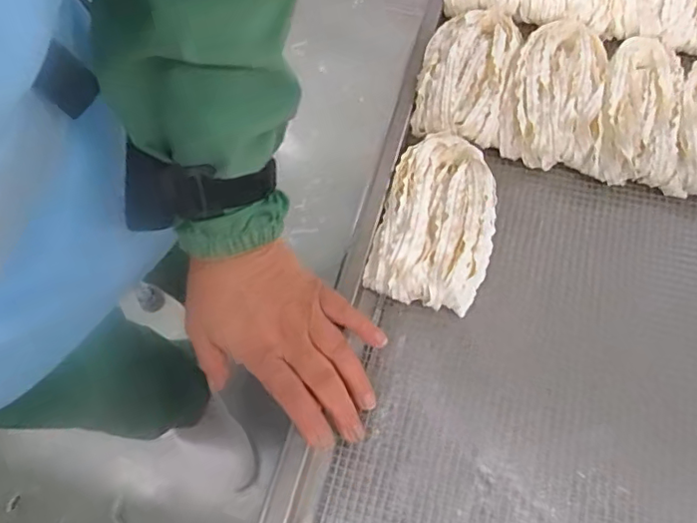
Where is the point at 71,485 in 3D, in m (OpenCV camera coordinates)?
(-0.473, 0.382, 1.036)

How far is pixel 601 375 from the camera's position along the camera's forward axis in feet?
1.411

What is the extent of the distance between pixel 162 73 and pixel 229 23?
5.2 cm

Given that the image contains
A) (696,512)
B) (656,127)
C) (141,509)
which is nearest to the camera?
(696,512)

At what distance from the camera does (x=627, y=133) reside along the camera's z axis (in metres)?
0.458

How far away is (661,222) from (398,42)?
1.015 meters

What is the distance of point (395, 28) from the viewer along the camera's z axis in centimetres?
136.4

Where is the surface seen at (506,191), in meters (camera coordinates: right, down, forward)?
(0.137, -0.061, 0.483)

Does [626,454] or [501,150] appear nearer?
[626,454]

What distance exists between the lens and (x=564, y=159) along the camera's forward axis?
0.477 meters

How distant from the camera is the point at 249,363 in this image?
0.406 m

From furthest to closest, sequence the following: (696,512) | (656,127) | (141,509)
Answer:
(141,509)
(656,127)
(696,512)

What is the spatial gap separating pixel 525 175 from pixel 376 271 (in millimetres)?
165

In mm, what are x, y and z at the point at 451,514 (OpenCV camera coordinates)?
(71, 173, 397)

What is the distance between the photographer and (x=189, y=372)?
36.55 inches

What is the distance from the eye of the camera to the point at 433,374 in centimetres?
43.2

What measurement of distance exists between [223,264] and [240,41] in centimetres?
15.2

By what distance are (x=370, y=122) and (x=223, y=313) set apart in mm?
1048

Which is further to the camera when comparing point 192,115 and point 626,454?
point 626,454

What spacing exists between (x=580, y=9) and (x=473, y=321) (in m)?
0.323

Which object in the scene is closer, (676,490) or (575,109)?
(676,490)

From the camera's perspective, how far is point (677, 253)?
0.462 metres

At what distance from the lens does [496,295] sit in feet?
1.486
